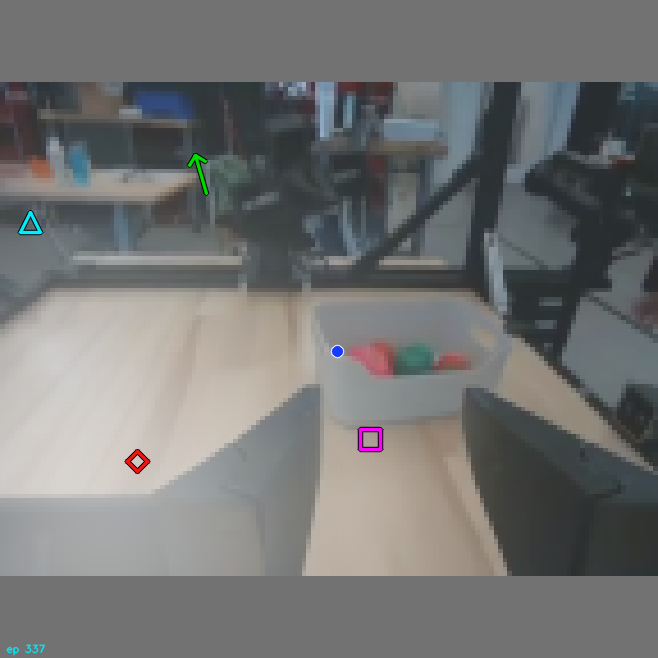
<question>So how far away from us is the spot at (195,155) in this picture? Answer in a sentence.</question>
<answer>The spot at (195,155) sits about 420.5 cm away.</answer>
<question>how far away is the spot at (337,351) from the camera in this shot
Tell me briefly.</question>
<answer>About 54.1 cm.</answer>
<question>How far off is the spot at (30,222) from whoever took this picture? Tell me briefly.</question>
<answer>Roughly 390.1 cm from the viewpoint.</answer>
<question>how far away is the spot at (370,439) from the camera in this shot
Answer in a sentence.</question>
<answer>Its depth is about 42.4 cm.</answer>
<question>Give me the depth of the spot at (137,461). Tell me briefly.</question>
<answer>Roughly 39.1 cm.</answer>
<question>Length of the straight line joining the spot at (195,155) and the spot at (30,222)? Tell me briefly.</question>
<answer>Best guess: 151.2 cm.</answer>
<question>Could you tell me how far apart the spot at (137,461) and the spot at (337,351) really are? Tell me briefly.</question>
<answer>Just about 24.8 cm.</answer>
